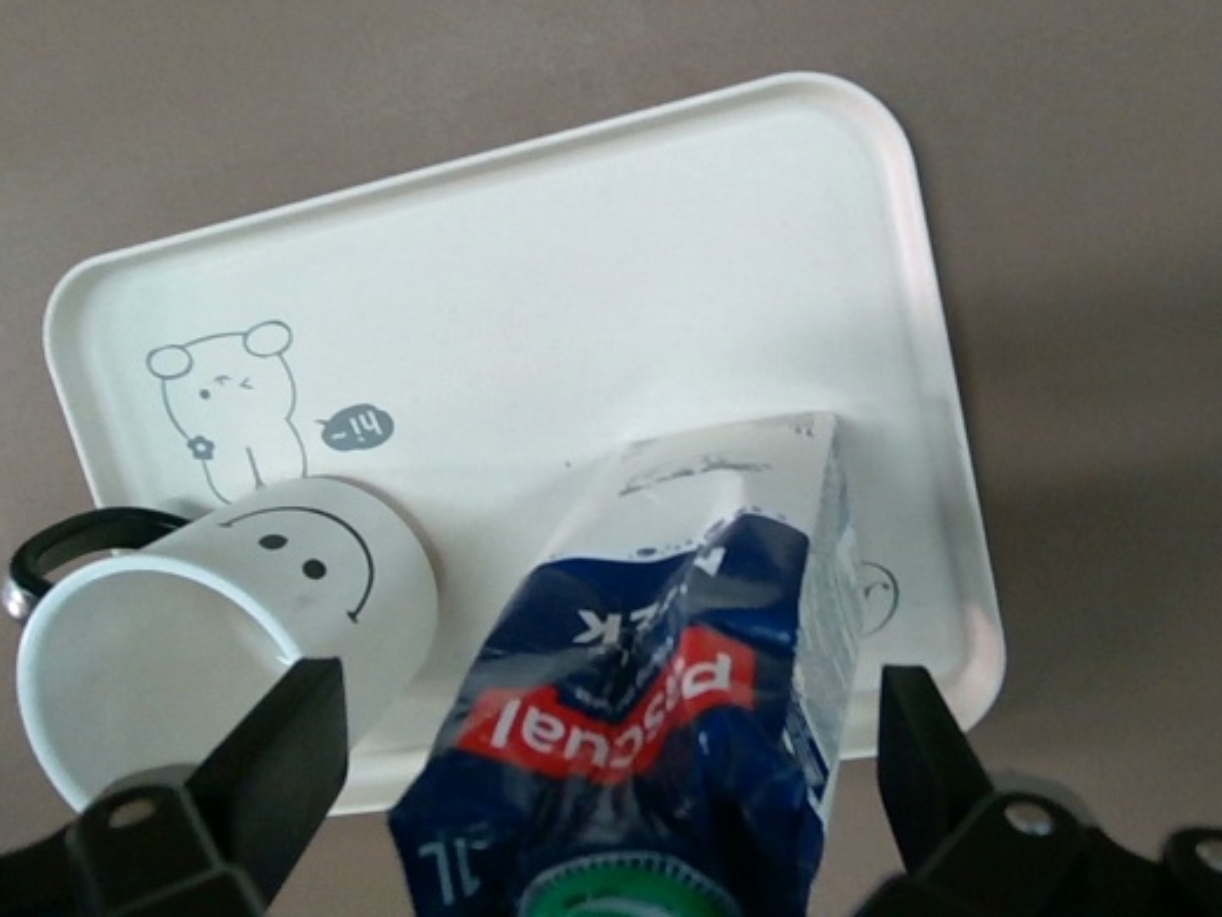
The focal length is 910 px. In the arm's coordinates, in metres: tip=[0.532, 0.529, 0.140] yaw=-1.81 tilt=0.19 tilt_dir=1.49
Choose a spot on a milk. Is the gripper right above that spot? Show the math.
Milk: pixel (655, 683)
Where the gripper would land: (621, 688)
Error right in the picture: about 0.010 m
Error up in the picture: about 0.011 m
Picture right, in the arm's axes = (cos(yaw), sin(yaw)) = (cos(-1.81), sin(-1.81)) = (-0.237, -0.972)
Picture up, in the arm's axes = (-sin(yaw), cos(yaw)) = (0.972, -0.237)
Move = error right * picture right + error up * picture up = 0.010 * (-0.237, -0.972) + 0.011 * (0.972, -0.237) = (0.008, -0.012) m
Goal = tip + move = (0.532, 0.529) + (0.008, -0.012) = (0.540, 0.517) m
Length of the move = sqrt(0.008^2 + (-0.012)^2) = 0.014 m
Lined up (within 0.02 m)? 0.014 < 0.02, so yes
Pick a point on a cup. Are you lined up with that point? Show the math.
Cup: pixel (207, 636)
Where the gripper would land: (621, 688)
Error right in the picture: about -0.179 m
Error up in the picture: about -0.058 m, after correcting for the viewing angle (in raw pixels, the point is above the landing spot)
Picture right, in the arm's axes = (cos(yaw), sin(yaw)) = (cos(-1.81), sin(-1.81)) = (-0.237, -0.972)
Picture up, in the arm's axes = (-sin(yaw), cos(yaw)) = (0.972, -0.237)
Move = error right * picture right + error up * picture up = -0.179 * (-0.237, -0.972) + (-0.058) * (0.972, -0.237) = (-0.014, 0.188) m
Goal = tip + move = (0.532, 0.529) + (-0.014, 0.188) = (0.518, 0.717) m
Length of the move = sqrt((-0.014)^2 + 0.188^2) = 0.189 m
Lined up (within 0.02 m)? 0.189 >= 0.02, so no
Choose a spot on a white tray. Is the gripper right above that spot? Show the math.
White tray: pixel (629, 261)
Where the gripper would land: (621, 688)
Error right in the picture: about -0.030 m
Error up in the picture: about 0.071 m
Picture right, in the arm's axes = (cos(yaw), sin(yaw)) = (cos(-1.81), sin(-1.81)) = (-0.237, -0.972)
Picture up, in the arm's axes = (-sin(yaw), cos(yaw)) = (0.972, -0.237)
Move = error right * picture right + error up * picture up = -0.030 * (-0.237, -0.972) + 0.071 * (0.972, -0.237) = (0.076, 0.012) m
Goal = tip + move = (0.532, 0.529) + (0.076, 0.012) = (0.608, 0.541) m
Length of the move = sqrt(0.076^2 + 0.012^2) = 0.077 m
Lined up (within 0.02 m)? 0.077 >= 0.02, so no
